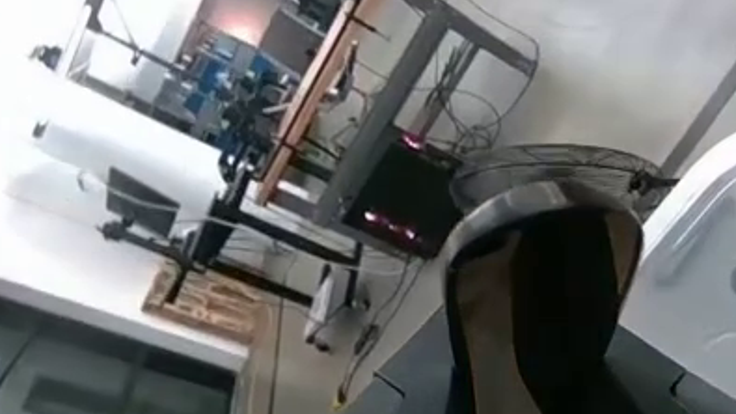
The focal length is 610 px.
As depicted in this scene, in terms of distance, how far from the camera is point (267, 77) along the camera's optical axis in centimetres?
380.8

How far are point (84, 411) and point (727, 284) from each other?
4.89m

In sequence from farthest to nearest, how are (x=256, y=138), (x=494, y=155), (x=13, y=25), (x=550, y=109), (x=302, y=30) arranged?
(x=13, y=25) → (x=302, y=30) → (x=256, y=138) → (x=550, y=109) → (x=494, y=155)

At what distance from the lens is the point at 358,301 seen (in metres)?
3.52

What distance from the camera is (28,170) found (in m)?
4.66

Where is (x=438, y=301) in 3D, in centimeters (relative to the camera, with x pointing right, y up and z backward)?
(31.3, -40.8, -259.2)

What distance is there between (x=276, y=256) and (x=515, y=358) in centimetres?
419.6

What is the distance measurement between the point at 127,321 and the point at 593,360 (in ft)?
16.62

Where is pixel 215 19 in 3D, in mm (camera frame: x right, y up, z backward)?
(-980, 1229, -4161)

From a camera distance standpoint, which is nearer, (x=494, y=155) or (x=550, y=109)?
(x=494, y=155)

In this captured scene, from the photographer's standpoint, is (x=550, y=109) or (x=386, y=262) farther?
(x=386, y=262)

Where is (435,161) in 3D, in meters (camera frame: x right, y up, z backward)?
(0.313, 0.206, -2.731)

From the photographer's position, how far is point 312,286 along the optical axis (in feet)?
13.12

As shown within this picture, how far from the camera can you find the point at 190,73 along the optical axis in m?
4.19

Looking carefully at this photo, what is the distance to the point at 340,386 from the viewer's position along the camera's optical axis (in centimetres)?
322.2

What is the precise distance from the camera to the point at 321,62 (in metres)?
2.82

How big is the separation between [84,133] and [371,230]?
6.584 ft

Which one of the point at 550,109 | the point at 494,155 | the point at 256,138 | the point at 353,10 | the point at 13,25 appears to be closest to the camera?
the point at 494,155

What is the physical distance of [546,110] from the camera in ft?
8.18

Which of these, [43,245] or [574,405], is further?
[43,245]

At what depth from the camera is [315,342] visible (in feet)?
12.29

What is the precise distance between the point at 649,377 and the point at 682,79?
197.0cm
